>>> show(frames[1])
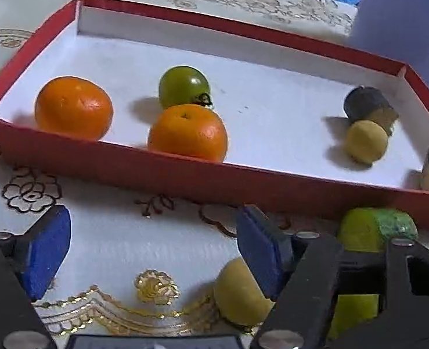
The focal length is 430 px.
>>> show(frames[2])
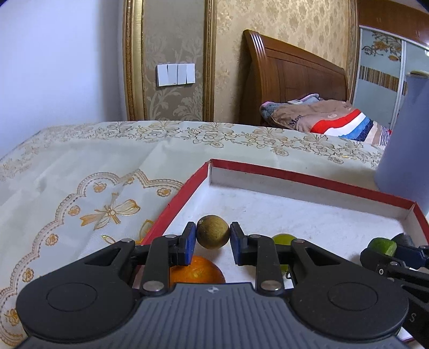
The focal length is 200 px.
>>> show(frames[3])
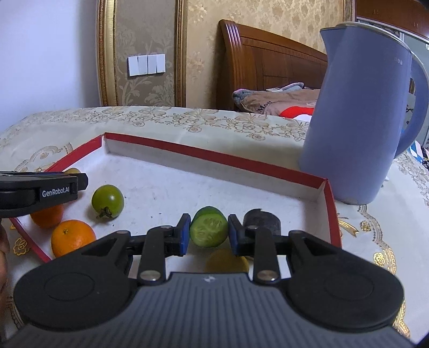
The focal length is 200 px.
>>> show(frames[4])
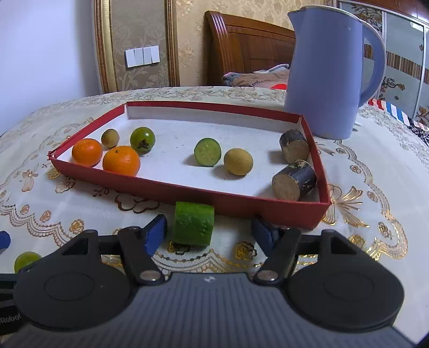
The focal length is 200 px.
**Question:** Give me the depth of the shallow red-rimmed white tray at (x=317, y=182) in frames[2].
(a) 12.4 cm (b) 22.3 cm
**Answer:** (b) 22.3 cm

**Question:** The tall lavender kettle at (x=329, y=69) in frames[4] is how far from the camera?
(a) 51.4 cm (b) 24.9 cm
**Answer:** (b) 24.9 cm

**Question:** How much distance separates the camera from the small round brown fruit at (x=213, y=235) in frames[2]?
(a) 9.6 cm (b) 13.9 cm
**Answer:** (b) 13.9 cm

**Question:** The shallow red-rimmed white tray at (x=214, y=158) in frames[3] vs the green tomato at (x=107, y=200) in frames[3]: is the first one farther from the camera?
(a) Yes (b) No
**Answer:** (a) Yes

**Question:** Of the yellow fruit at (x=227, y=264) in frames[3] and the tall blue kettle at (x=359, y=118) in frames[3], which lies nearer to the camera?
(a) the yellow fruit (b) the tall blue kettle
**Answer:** (a) the yellow fruit

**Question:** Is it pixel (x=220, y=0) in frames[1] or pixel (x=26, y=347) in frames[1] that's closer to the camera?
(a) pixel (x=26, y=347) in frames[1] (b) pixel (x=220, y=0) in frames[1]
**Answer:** (a) pixel (x=26, y=347) in frames[1]

